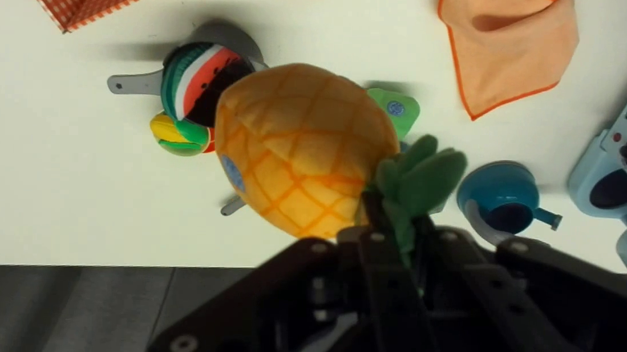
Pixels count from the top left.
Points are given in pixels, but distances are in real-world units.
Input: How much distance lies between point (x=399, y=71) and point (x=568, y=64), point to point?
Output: I get 229 millimetres.
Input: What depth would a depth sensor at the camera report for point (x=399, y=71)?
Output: I'd say 575 millimetres.
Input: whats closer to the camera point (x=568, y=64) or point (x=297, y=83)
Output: Point (x=297, y=83) is closest.
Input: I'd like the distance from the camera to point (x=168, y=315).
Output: About 1089 millimetres.
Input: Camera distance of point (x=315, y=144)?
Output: Estimated at 169 millimetres.
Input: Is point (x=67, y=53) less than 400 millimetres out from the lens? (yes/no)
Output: no
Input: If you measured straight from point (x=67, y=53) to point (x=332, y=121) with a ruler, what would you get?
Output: Best guess: 523 millimetres.
